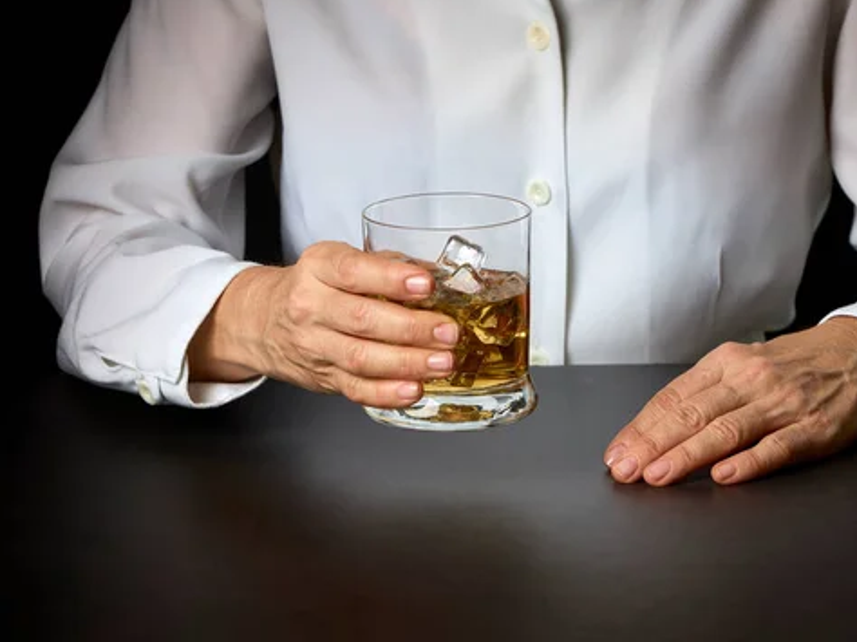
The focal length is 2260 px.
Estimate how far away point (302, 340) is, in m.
1.142
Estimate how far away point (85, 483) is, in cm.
111.6
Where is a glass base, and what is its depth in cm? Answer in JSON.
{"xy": [463, 409], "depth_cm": 112.8}
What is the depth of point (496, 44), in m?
1.369
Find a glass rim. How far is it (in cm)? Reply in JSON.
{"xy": [447, 196], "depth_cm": 112.5}
